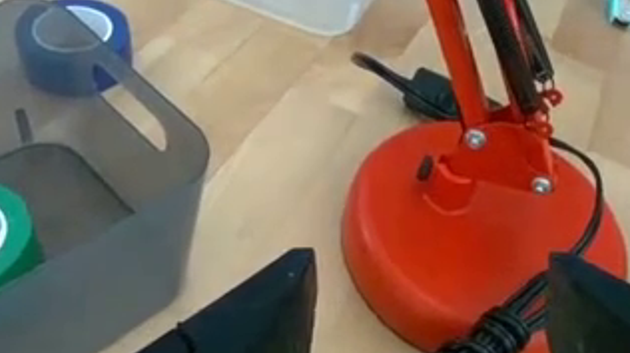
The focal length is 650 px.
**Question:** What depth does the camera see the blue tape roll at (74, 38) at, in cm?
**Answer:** 29.2 centimeters.

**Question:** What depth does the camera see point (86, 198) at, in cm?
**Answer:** 32.7 centimeters.

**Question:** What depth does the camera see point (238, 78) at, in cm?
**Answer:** 40.7 centimeters.

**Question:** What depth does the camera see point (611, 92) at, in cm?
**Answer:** 45.6 centimeters.

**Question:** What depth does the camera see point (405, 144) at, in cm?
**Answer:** 35.0 centimeters.

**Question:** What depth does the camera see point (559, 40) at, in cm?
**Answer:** 49.4 centimeters.

